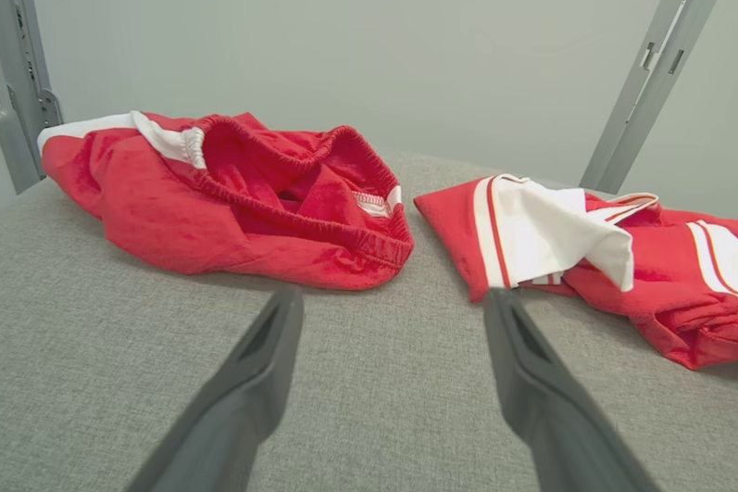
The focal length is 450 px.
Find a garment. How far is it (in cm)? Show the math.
Location: (216, 193)
Opposite edges: (49, 176), (404, 213)
Size in pixels = sqrt((404 - 49)^2 + (213 - 176)^2) = 357 px
True size: about 23.0 cm
Depth = focal length * true size / size in pixels = 450 * 23.0 / 357 = 29.0 cm
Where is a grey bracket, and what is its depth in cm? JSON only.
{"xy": [652, 72], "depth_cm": 69.3}
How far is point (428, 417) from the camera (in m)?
0.217
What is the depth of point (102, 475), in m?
0.178
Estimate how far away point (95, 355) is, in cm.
21.7
